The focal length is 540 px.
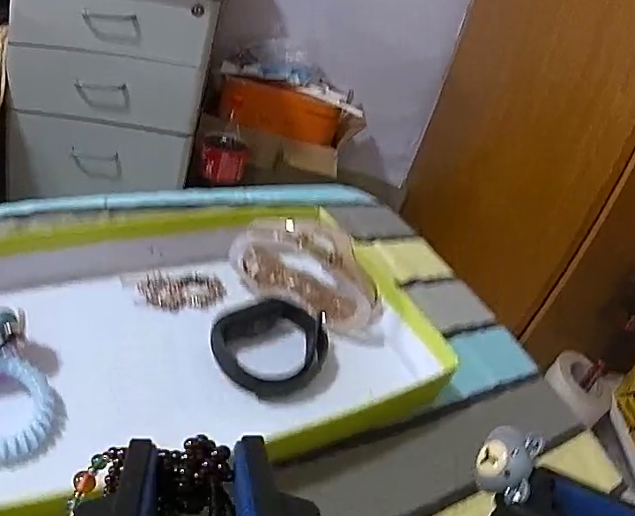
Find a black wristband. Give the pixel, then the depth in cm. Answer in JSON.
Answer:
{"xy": [272, 348], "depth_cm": 29.3}

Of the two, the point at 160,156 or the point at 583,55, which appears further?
the point at 160,156

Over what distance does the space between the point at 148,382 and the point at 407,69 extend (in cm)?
135.8

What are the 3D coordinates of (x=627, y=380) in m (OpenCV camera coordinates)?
(0.567, 0.195, 0.840)

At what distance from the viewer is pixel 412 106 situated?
4.881 feet

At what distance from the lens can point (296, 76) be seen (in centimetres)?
130.1

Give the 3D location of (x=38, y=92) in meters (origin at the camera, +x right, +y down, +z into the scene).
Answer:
(-0.511, -0.331, 0.898)

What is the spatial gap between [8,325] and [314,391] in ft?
0.516

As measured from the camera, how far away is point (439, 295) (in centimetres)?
39.6

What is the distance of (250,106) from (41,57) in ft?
1.601

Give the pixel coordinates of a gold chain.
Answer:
[180, 291]

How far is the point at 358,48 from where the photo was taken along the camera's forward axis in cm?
138.4

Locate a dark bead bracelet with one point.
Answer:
(193, 475)

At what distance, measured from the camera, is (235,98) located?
115.7cm

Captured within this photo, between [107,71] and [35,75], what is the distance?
0.141 m

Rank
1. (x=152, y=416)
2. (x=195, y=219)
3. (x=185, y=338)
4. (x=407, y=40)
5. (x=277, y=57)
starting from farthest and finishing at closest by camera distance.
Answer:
(x=407, y=40) → (x=277, y=57) → (x=195, y=219) → (x=185, y=338) → (x=152, y=416)

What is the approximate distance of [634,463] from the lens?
74.9 cm

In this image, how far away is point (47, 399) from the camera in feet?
0.670

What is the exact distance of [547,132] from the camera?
890 mm
